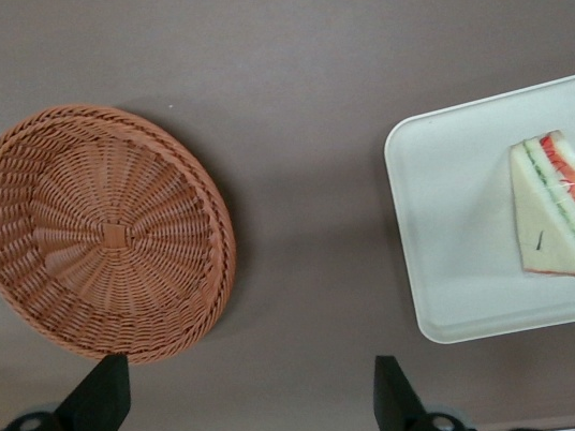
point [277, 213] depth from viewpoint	18.5 inches
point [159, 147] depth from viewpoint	15.9 inches
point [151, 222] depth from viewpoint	18.6 inches
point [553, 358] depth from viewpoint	19.2 inches
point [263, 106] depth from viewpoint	17.3 inches
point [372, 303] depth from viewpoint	19.3 inches
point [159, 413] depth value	22.2 inches
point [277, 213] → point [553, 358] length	14.6 inches
